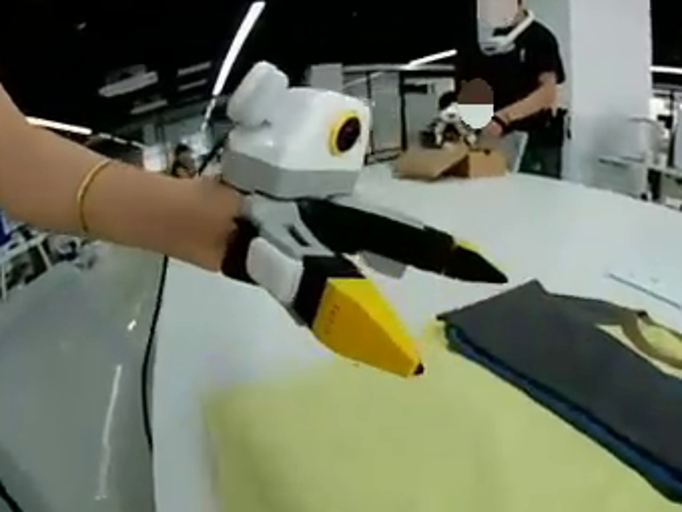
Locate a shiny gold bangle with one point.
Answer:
[81, 195]

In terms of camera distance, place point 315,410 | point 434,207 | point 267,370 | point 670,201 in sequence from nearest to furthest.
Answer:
point 315,410 → point 267,370 → point 434,207 → point 670,201

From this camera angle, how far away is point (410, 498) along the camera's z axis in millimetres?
217

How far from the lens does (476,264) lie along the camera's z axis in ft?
0.890

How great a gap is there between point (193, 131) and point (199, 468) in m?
6.170

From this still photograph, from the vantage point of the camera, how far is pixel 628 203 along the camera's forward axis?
3.065 ft

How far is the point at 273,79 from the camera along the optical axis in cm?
22.3

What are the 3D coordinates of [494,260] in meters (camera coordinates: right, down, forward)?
(0.216, 0.001, 0.581)

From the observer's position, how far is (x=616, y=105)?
247.5 cm

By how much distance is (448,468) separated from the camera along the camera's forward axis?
23.3 centimetres

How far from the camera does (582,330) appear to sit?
1.182 feet

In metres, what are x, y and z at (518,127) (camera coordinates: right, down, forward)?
(0.622, -0.515, 1.461)

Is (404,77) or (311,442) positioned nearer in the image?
(311,442)

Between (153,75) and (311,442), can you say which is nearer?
(311,442)

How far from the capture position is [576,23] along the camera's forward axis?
2.261 metres

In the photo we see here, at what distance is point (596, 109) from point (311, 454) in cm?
300.3

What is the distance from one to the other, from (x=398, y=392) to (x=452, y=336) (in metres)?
0.089

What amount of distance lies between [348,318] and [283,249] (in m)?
0.047
